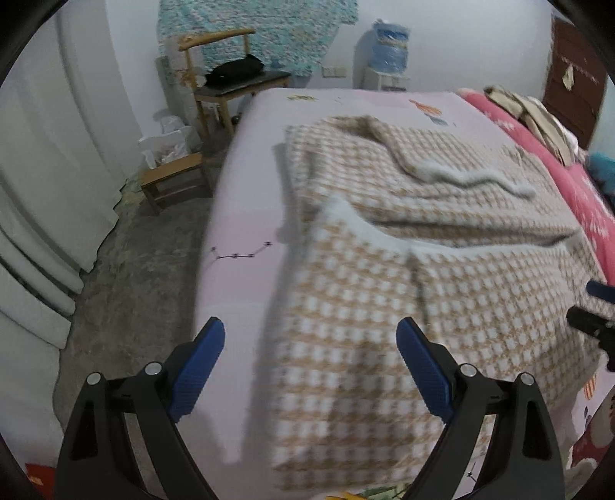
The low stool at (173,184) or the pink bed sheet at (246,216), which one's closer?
pink bed sheet
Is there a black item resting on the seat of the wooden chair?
Yes, a black item is resting on the chair's seat.
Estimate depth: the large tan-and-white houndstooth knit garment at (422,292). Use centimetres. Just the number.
14.3
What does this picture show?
A tan-and-white patterned knit garment lies spread on a pale pink bed, with black and blue gripper fingers in front and a wooden chair, a low stool and a water jug in the room behind.
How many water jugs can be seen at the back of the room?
One jug
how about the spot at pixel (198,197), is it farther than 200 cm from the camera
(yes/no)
No
